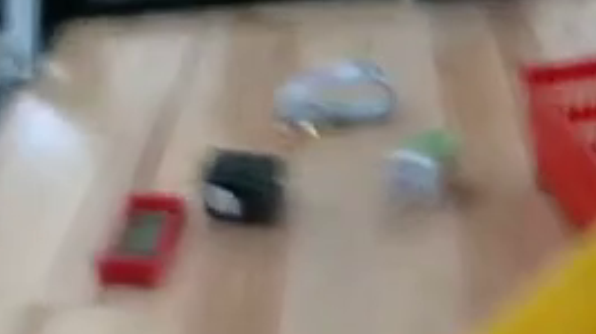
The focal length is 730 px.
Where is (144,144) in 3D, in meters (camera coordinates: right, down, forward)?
(-0.105, -0.015, 0.493)

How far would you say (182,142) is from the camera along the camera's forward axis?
49.2 centimetres

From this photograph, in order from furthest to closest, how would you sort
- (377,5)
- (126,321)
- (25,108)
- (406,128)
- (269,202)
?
(377,5) → (25,108) → (406,128) → (269,202) → (126,321)

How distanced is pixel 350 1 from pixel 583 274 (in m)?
0.415

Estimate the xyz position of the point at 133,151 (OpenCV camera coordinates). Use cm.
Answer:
(-11.1, -1.1, 48.6)

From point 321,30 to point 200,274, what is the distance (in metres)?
0.297

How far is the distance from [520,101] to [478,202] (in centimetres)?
11.2

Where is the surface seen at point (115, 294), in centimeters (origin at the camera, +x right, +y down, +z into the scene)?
(-9.6, 6.6, 36.9)

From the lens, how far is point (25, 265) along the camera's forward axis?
39.5 cm

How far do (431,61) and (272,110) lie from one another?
0.404ft

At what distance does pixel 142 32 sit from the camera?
2.131ft

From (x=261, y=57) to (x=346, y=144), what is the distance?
0.486ft

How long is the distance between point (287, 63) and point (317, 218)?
7.57 inches

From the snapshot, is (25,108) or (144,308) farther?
(25,108)

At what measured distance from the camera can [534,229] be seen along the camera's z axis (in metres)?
0.394

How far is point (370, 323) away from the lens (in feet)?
1.128

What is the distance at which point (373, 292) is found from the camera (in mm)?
361

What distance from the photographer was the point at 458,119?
488 millimetres

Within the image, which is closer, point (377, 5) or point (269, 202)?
point (269, 202)

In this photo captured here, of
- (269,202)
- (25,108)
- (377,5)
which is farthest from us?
(377,5)

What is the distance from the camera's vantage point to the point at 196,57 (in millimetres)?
600

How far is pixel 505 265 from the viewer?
37.3 cm

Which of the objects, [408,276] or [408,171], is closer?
[408,276]
